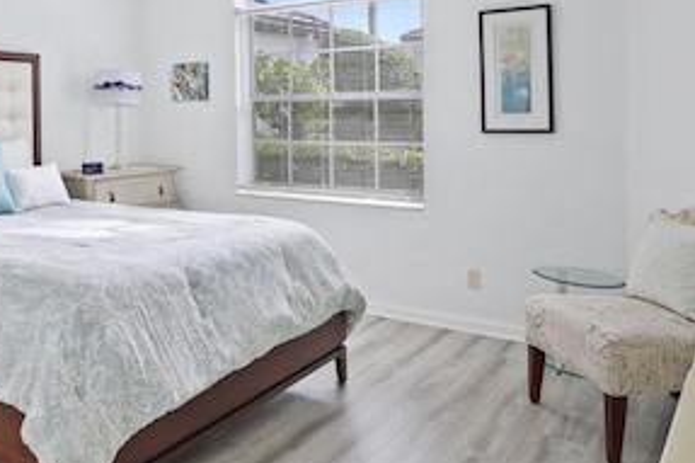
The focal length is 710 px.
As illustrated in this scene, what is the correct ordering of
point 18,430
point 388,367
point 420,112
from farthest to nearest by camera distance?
point 420,112, point 388,367, point 18,430

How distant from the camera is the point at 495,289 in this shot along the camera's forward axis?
14.2 ft

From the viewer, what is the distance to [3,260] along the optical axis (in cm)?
237

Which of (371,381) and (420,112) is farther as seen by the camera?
(420,112)

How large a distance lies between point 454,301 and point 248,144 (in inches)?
70.4

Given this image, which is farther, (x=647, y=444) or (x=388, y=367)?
(x=388, y=367)

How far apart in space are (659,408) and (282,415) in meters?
1.60

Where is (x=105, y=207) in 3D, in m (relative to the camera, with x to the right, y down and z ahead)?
(-1.34, -0.13, 3.77)

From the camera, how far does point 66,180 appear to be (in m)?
4.45

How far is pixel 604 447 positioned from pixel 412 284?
168 cm

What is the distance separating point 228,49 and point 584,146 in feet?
7.80

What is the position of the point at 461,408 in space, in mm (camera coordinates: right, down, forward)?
(448, 739, 3358)

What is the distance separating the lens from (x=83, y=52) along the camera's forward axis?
4749 millimetres

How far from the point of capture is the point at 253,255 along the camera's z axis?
9.48 feet

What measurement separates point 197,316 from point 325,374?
1287mm

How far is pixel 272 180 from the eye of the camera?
16.8ft

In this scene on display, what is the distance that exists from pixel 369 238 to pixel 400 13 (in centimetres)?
143

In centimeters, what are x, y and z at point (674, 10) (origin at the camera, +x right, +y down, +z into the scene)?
(146, -103, 357)

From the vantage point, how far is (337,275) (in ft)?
11.0

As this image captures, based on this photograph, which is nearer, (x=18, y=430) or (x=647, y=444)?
(x=18, y=430)

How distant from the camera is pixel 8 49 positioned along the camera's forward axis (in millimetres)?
4179

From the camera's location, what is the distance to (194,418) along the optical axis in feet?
8.45

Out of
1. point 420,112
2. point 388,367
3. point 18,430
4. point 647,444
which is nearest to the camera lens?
point 18,430
